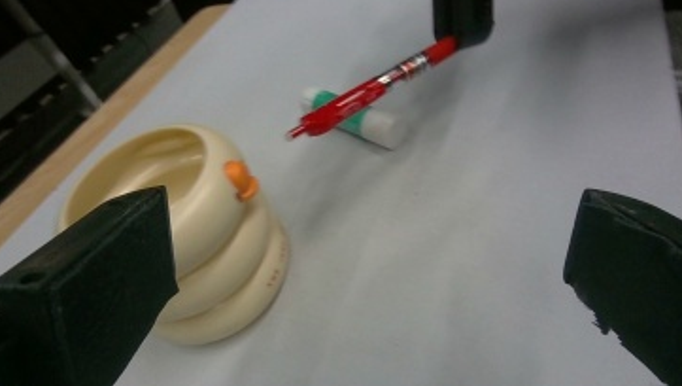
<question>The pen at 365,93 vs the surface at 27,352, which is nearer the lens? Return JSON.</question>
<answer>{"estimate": "surface at 27,352"}</answer>
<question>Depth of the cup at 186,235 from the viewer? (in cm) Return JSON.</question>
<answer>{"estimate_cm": 18.6}</answer>
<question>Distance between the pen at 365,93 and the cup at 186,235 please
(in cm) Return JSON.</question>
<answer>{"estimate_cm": 11.8}</answer>
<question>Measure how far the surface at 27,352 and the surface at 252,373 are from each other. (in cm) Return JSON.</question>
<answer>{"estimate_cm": 19.0}</answer>
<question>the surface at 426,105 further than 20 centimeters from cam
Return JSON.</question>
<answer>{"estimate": true}</answer>
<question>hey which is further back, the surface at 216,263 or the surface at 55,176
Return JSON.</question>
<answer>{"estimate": "surface at 55,176"}</answer>
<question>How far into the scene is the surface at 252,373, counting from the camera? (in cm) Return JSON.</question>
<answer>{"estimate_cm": 23.0}</answer>
